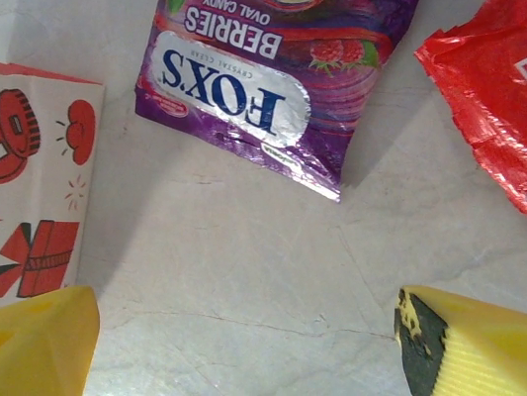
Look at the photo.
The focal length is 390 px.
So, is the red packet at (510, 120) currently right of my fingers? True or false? true
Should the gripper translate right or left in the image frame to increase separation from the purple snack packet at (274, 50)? left
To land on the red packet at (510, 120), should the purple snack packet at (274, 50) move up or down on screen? down
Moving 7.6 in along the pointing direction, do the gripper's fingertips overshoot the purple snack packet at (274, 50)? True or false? true
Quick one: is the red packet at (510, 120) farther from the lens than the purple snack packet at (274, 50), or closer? closer
